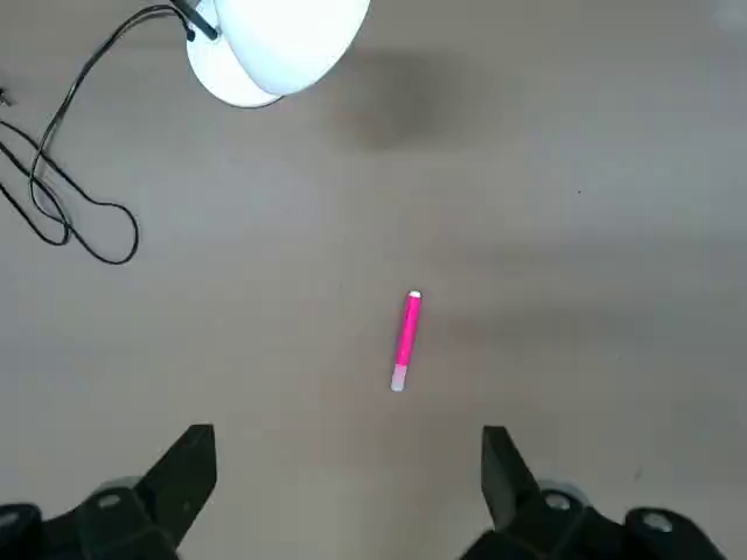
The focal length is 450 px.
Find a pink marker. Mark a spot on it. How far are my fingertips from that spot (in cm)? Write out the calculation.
Where the fingertips would meet: pixel (351, 433), depth: about 15.6 cm
Pink marker: pixel (405, 342), depth: about 58.0 cm
Forward = object depth - fingertip depth = 58.0 - 15.6 = 42.4 cm
Right of the fingertips: about 4.7 cm
Down from the fingertips: about 2.1 cm
Distance = sqrt(forward^2 + right^2 + down^2) = sqrt(42.4^2 + 4.7^2 + 2.1^2) = 42.7 cm
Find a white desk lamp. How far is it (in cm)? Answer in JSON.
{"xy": [281, 46], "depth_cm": 27.8}
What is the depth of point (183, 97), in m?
0.550
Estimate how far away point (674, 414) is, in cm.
60.8
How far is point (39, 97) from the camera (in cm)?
54.9
